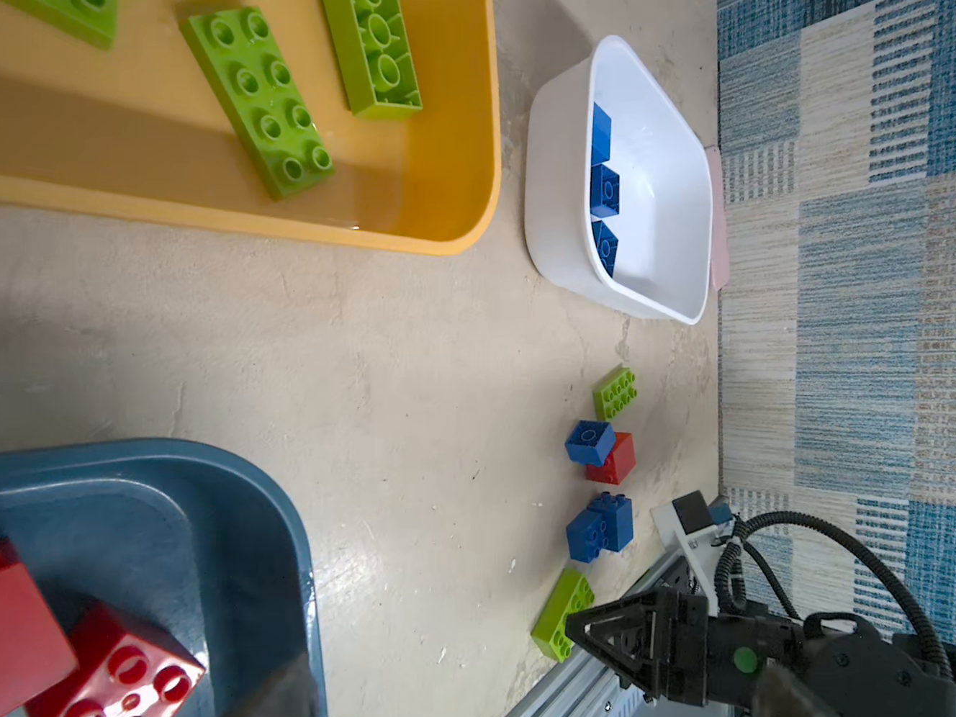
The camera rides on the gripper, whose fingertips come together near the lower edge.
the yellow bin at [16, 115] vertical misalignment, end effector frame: up 10.0 centimeters
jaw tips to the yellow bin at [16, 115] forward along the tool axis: 11.6 centimeters
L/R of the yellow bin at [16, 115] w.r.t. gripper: left
